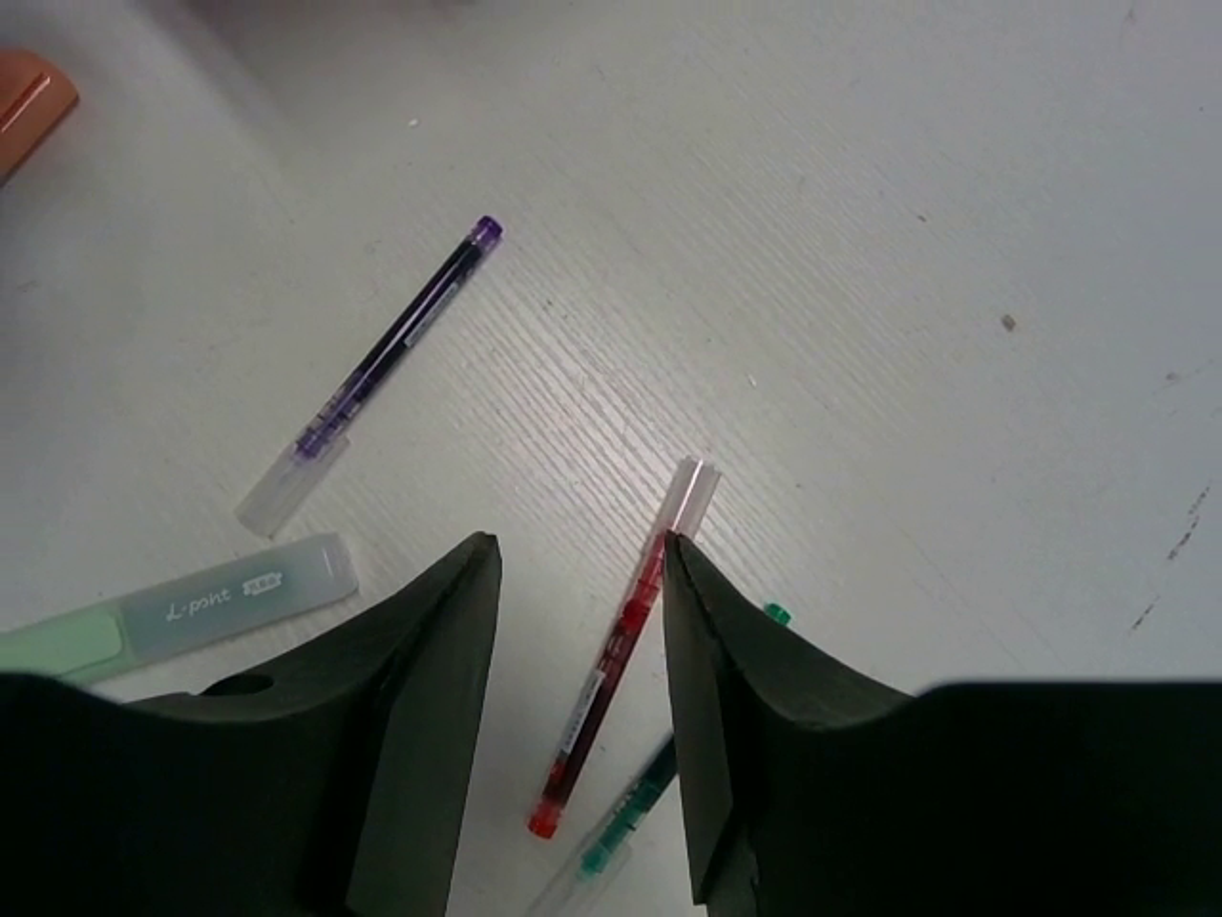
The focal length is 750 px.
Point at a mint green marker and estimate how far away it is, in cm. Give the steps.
Location: (100, 640)
Endpoints: (165, 584), (186, 649)
Apparent size = √((186 - 165)² + (649 - 584)²) = 68 px
Physical size ≈ 2.3 cm
Depth = focal length × physical size / apparent size = 750 × 2.3 / 68 = 25.4 cm
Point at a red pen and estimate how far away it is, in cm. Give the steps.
Location: (694, 482)
Endpoints: (539, 836), (703, 461)
Apparent size = √((703 - 539)² + (836 - 461)²) = 409 px
Physical size ≈ 14.3 cm
Depth = focal length × physical size / apparent size = 750 × 14.3 / 409 = 26.2 cm
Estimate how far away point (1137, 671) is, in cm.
28.8
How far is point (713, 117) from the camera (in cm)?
30.5
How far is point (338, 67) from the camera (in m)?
0.292
